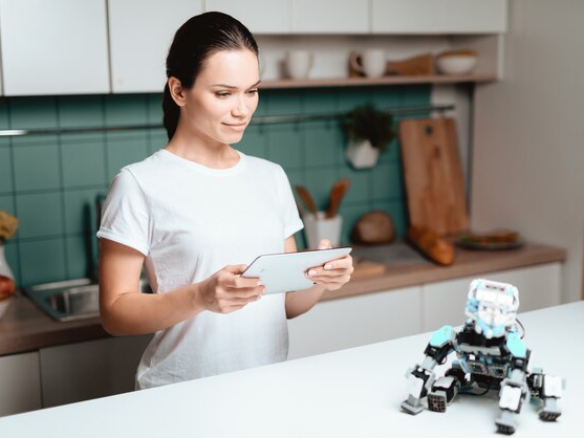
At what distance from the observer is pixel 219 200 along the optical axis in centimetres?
180

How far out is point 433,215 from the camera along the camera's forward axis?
3500 mm

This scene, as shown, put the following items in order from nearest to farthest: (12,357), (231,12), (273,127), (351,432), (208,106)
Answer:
(351,432) < (208,106) < (12,357) < (231,12) < (273,127)

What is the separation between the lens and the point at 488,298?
4.43 ft

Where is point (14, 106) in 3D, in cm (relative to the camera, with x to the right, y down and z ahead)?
(-88, -36, 268)

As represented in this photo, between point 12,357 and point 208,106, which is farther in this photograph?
point 12,357

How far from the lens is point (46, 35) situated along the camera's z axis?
241 cm

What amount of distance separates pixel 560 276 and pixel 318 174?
1.01 meters

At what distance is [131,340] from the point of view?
2.45m

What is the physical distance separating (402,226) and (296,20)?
1.12 meters

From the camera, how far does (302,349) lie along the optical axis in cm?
274

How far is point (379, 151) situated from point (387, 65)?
1.12 feet

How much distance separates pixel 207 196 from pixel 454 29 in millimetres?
1722

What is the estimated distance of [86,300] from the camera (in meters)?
2.82

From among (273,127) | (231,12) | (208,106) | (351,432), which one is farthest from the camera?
(273,127)

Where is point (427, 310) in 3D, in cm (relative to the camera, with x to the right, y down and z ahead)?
(47, 32, 295)

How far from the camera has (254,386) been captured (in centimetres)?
150

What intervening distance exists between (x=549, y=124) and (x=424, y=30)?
59cm

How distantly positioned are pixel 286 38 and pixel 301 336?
114cm

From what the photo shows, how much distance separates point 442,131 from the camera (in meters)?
3.52

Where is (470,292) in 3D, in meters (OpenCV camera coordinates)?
(0.29, 0.12, 1.39)

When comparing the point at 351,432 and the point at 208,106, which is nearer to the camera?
the point at 351,432

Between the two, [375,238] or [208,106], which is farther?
[375,238]
